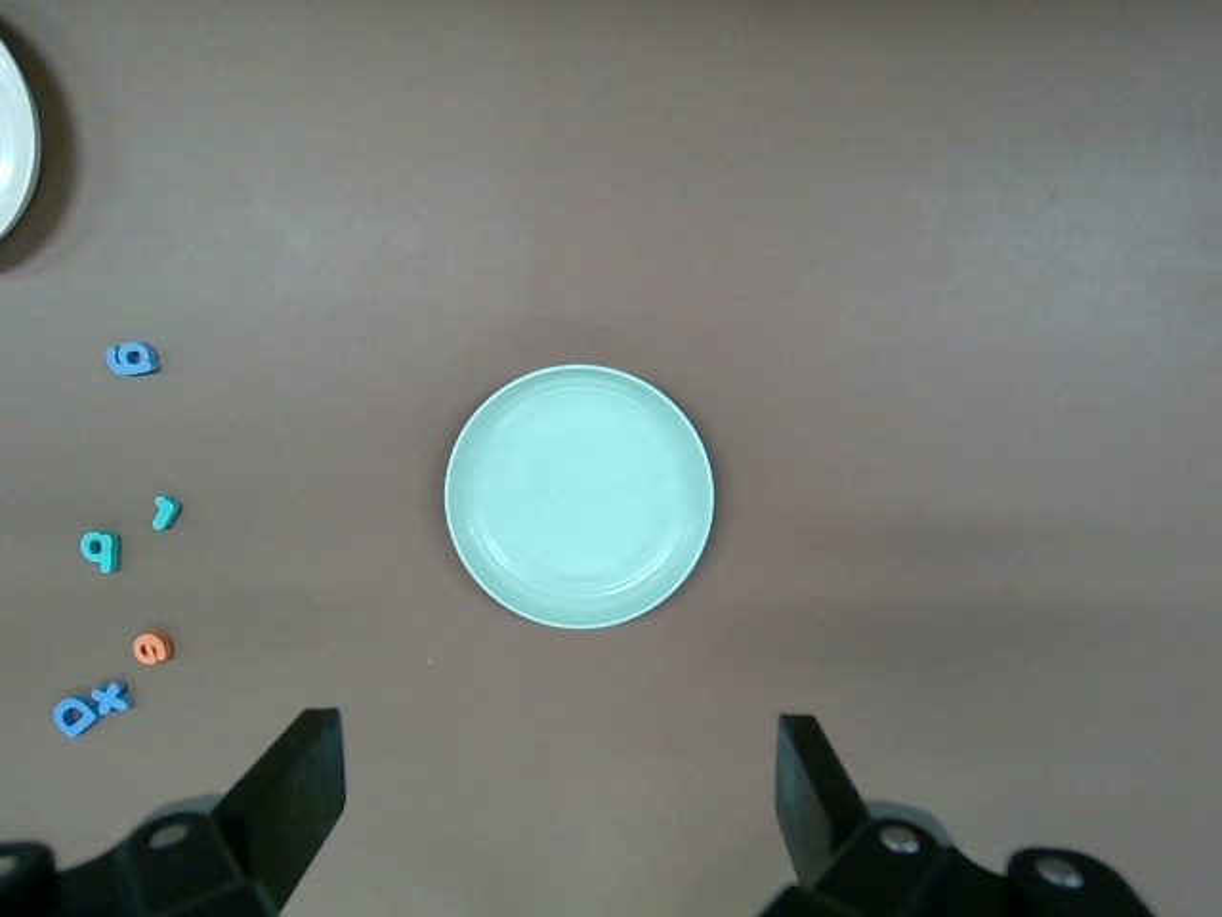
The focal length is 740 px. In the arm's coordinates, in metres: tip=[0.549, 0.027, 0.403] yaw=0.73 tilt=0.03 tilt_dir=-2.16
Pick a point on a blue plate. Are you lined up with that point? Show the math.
Blue plate: pixel (579, 476)
Spot straight below the gripper: (612, 474)
Error right in the picture ≈ -0.025 m
Error up in the picture ≈ -0.001 m
Picture right, in the arm's axes = (cos(yaw), sin(yaw)) = (cos(0.73), sin(0.73)) = (0.745, 0.667)
Picture up, in the arm's axes = (-sin(yaw), cos(yaw)) = (-0.667, 0.745)
Move = error right · picture right + error up · picture up = -0.025 · (0.745, 0.667) + (-0.001) · (-0.667, 0.745) = (-0.018, -0.017) m
Target = tip + move = (0.549, 0.027) + (-0.018, -0.017) = (0.531, 0.010) m
Length of the move = √((-0.018)² + (-0.017)²) = 0.025 m
Lined up (within 0.02 m)? 0.025 ≥ 0.02, so no
